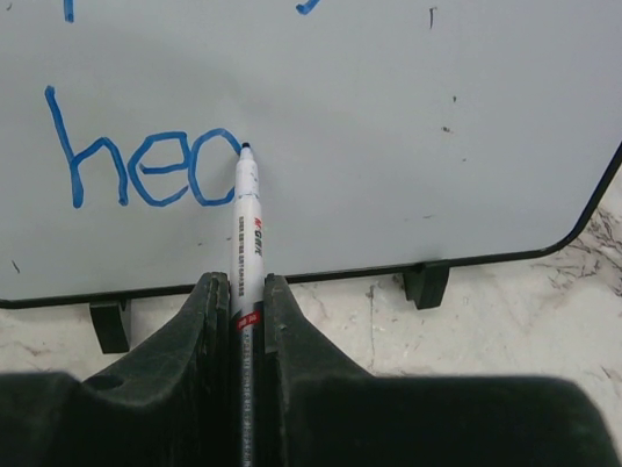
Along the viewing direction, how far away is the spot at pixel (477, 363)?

28.5 centimeters.

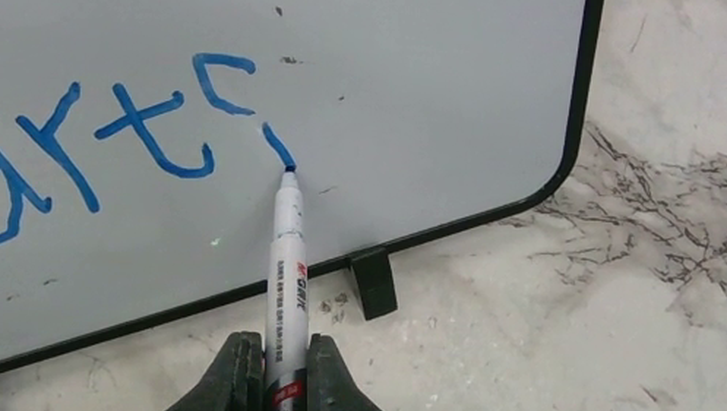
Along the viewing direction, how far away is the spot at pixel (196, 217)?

18.9 centimeters.

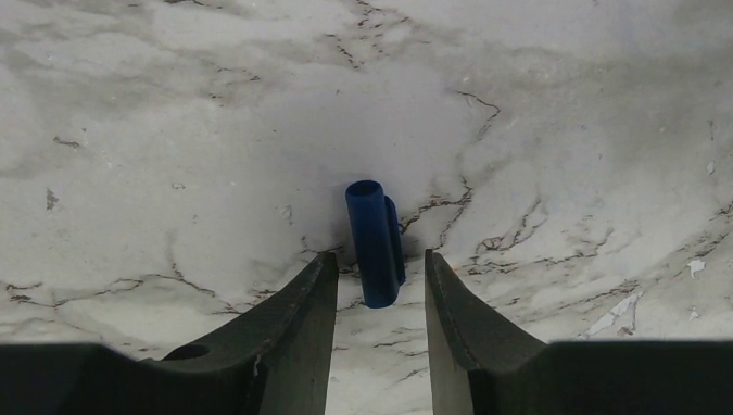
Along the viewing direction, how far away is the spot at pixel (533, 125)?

13.4 centimeters.

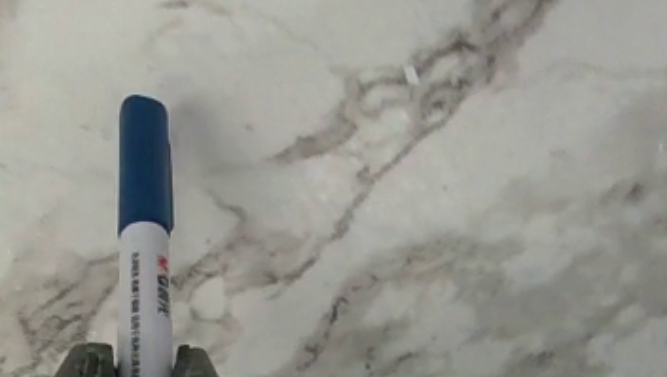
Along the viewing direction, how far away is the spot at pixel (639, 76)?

20.7 centimeters.

